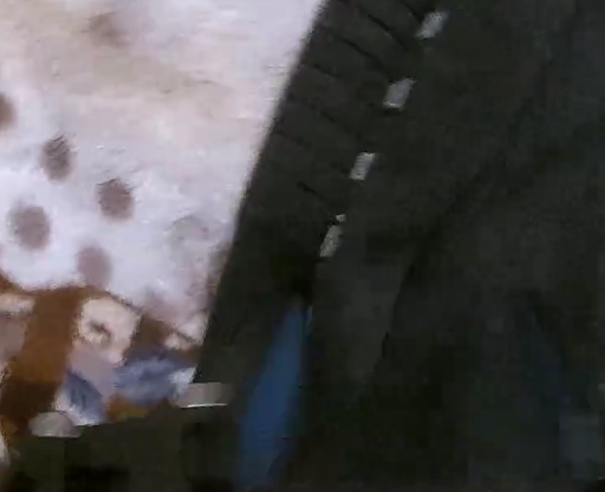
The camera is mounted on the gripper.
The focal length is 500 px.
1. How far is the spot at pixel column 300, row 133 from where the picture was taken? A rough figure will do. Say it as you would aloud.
Thirteen centimetres.
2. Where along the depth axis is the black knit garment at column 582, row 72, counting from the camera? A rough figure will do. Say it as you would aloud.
Fourteen centimetres.
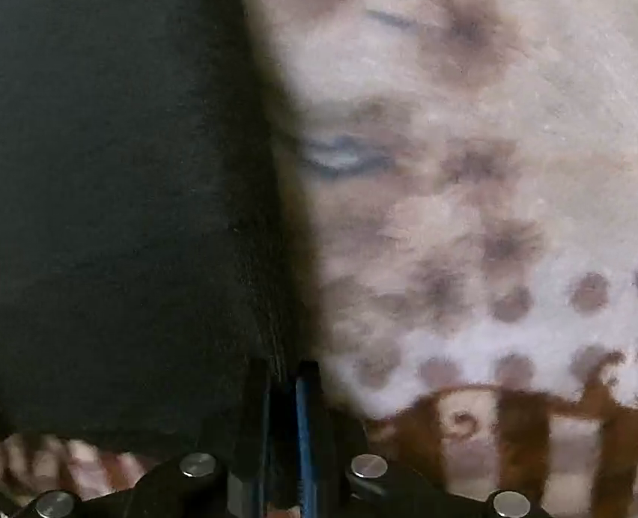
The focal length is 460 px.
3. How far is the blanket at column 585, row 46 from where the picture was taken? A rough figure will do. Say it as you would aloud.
Nine centimetres.
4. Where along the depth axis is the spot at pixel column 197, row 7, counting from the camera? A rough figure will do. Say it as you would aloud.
Twelve centimetres.
